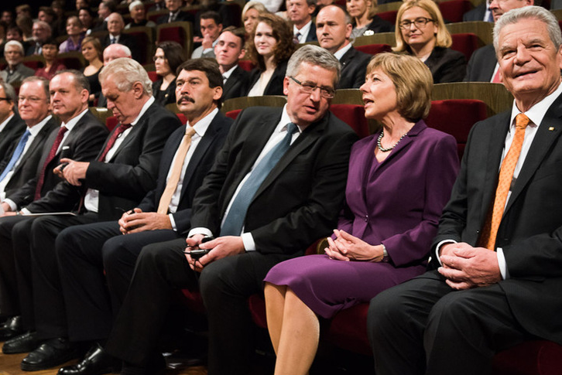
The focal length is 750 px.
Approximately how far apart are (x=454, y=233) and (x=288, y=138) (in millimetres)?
491

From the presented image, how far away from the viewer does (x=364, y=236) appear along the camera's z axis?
1403mm

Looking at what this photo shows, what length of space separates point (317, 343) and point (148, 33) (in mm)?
3620

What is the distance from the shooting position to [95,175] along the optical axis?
191cm

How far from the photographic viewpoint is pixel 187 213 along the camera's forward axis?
1.78 meters

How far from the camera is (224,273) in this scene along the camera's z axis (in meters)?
1.44

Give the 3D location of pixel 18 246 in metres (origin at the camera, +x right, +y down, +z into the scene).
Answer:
(-0.69, 0.16, 1.96)

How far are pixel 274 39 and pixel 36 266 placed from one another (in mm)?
1079

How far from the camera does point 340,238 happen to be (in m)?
1.35

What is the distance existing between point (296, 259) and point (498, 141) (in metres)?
0.41

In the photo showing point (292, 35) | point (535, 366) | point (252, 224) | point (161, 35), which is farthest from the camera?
point (161, 35)

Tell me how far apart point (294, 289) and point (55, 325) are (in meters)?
0.86

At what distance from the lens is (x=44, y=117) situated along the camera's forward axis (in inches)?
96.4

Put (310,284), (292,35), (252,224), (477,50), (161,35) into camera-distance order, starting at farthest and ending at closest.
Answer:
1. (161,35)
2. (292,35)
3. (477,50)
4. (252,224)
5. (310,284)

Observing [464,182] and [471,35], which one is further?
[471,35]

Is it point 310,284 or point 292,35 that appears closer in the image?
point 310,284

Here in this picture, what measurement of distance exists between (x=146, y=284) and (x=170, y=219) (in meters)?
0.27

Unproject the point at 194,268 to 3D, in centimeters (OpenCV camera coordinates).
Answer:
(-18, 17, 154)

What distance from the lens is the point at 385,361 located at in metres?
1.12

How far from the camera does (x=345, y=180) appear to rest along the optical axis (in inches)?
59.6

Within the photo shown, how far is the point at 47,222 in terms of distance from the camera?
1906 millimetres

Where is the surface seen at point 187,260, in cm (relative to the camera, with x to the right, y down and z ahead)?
(-20, 16, 157)

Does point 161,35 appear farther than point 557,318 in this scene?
Yes
